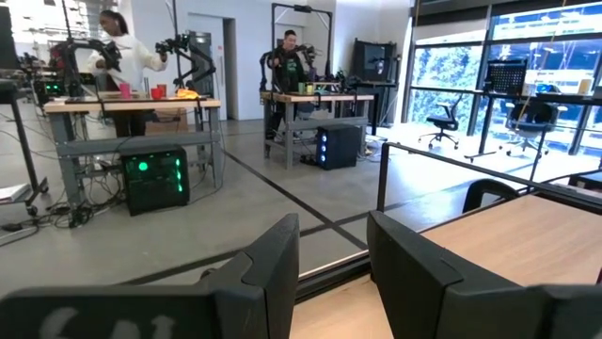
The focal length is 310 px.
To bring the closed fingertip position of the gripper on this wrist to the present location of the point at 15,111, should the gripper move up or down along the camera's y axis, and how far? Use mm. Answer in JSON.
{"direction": "up", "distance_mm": 468}

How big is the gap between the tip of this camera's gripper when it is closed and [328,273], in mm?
286

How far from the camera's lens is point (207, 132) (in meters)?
2.889

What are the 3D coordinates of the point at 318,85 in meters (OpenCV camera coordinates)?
(0.165, -1.005, 3.498)

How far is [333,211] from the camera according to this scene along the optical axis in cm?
255.8

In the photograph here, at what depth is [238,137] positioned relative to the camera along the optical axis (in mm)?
5120

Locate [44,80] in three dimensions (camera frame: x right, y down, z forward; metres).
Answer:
(-2.060, -0.733, 2.394)

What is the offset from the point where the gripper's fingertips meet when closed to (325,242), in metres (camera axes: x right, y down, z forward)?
(0.140, 0.459, 1.988)

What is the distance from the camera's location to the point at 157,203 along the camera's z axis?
2.475 meters

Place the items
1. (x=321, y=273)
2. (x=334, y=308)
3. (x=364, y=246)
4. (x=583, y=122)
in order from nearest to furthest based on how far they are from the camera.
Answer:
(x=334, y=308), (x=321, y=273), (x=364, y=246), (x=583, y=122)

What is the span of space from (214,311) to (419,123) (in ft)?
16.765

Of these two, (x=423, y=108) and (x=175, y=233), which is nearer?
(x=175, y=233)

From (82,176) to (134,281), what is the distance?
1290 millimetres

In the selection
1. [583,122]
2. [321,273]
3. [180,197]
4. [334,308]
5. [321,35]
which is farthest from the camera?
[321,35]

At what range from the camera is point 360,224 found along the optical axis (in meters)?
2.349

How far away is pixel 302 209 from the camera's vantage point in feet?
8.478

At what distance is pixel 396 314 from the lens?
8.1 centimetres

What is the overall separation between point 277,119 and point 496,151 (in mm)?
2712

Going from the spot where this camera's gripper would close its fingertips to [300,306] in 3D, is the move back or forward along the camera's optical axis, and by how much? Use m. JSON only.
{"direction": "forward", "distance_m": 0.233}

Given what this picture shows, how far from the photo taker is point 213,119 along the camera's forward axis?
2857 mm

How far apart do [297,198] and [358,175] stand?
0.956m

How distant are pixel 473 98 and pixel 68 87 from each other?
4550 mm

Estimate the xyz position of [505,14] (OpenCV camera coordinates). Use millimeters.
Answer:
(2536, -1990, 3794)

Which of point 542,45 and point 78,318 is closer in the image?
point 78,318

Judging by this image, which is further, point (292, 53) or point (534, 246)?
point (292, 53)

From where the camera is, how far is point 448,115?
4.298 meters

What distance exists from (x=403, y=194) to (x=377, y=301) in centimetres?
272.2
